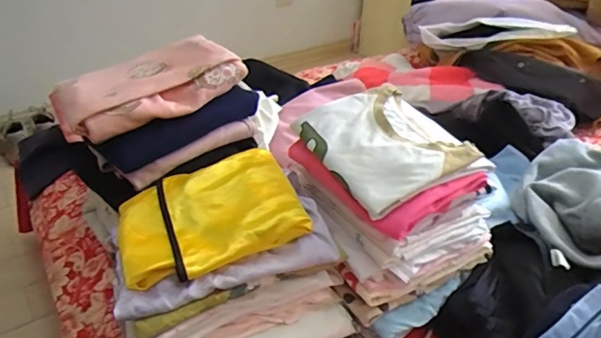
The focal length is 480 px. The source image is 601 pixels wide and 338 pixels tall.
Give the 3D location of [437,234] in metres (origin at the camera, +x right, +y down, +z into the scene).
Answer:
(0.179, 0.087, 0.632)

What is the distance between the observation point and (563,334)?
2.031 feet

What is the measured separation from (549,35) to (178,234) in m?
1.038

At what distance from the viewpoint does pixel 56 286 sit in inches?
32.80

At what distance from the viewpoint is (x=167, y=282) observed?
0.565 m

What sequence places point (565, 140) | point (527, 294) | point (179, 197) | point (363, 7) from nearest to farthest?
1. point (179, 197)
2. point (527, 294)
3. point (565, 140)
4. point (363, 7)

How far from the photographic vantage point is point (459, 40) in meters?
1.282

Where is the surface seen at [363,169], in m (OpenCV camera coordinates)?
(0.078, 0.001, 0.600)

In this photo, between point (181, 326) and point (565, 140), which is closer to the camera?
point (181, 326)

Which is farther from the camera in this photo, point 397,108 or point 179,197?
point 397,108

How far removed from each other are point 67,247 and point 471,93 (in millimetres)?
985

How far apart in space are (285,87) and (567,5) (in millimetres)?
776

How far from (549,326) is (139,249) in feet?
1.746

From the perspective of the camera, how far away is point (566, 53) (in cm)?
117.8

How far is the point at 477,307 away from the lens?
653mm

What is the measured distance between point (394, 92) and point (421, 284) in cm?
28.5

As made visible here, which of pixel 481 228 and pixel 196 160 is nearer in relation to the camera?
pixel 481 228

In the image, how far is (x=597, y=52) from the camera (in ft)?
3.860

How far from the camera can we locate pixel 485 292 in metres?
0.691

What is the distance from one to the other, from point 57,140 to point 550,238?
959mm

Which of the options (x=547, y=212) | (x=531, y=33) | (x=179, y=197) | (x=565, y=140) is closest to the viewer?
(x=179, y=197)

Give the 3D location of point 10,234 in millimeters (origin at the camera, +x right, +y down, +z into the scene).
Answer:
(-816, 186, 1355)

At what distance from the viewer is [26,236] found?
4.247 feet
